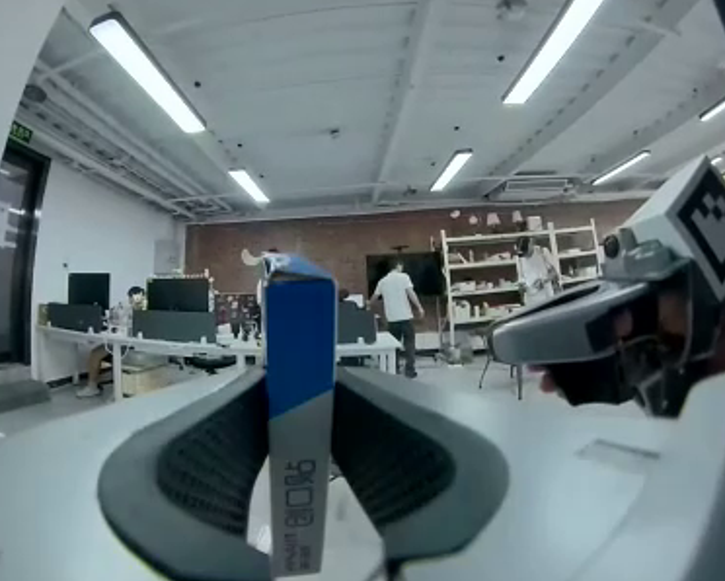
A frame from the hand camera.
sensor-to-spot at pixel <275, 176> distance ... 4.0 meters
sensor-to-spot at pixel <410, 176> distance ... 4.5 meters
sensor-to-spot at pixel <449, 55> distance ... 2.0 meters
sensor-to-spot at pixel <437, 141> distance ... 3.4 meters
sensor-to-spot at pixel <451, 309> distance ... 4.8 meters
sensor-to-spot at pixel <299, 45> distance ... 1.6 meters
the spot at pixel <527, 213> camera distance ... 5.3 meters
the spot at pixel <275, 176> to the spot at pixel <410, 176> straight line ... 2.1 meters
